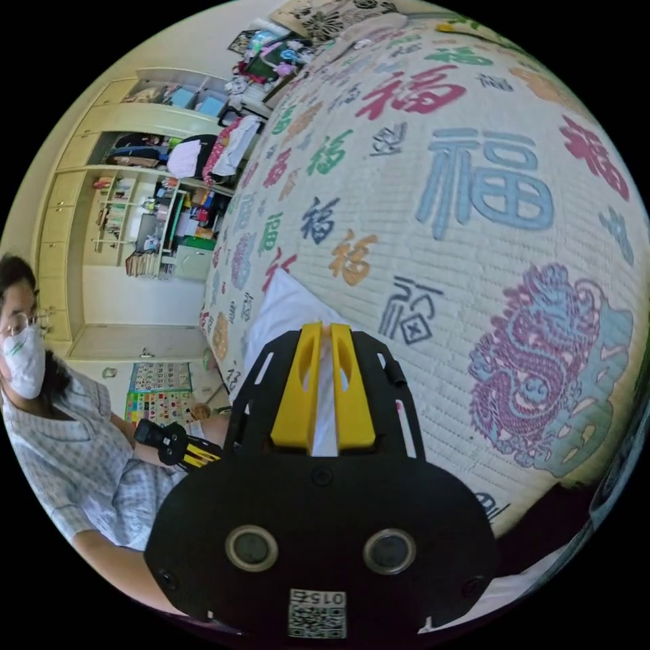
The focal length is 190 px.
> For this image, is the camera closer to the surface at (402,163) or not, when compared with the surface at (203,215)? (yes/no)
Yes
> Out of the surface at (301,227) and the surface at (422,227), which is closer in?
It looks like the surface at (422,227) is nearer.
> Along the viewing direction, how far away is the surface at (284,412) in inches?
Roughly 2.6 inches from the viewpoint.
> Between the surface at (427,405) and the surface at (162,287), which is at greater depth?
The surface at (162,287), it's more distant.
